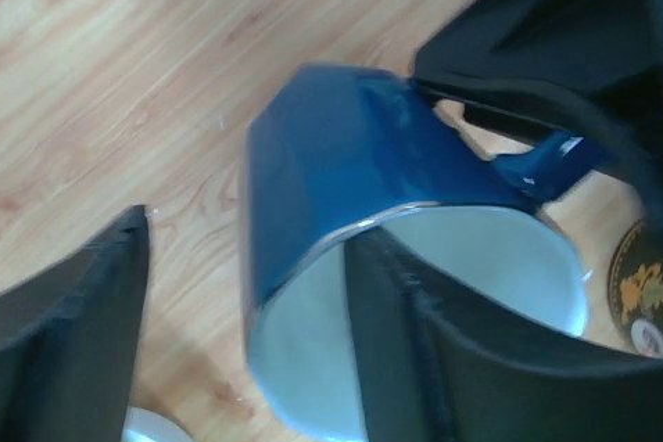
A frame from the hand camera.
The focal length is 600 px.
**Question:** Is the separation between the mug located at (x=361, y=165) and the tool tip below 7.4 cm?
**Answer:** yep

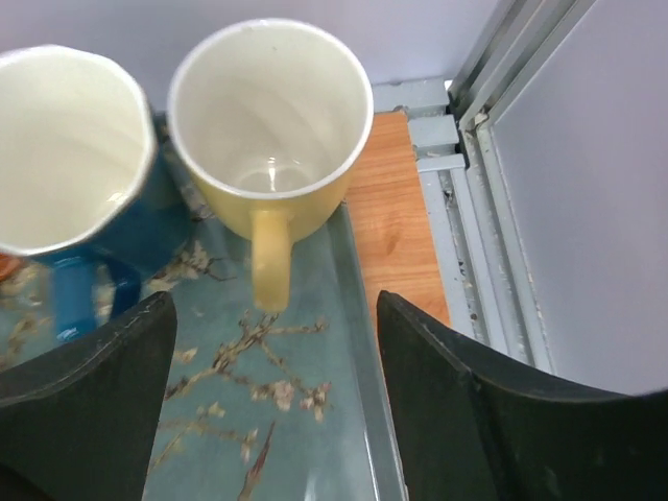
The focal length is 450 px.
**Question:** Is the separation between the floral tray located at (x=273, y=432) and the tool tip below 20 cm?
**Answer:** yep

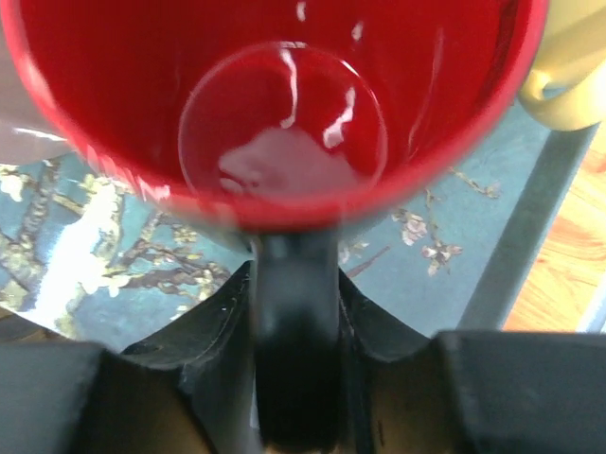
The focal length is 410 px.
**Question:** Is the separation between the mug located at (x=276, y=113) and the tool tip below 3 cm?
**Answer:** nope

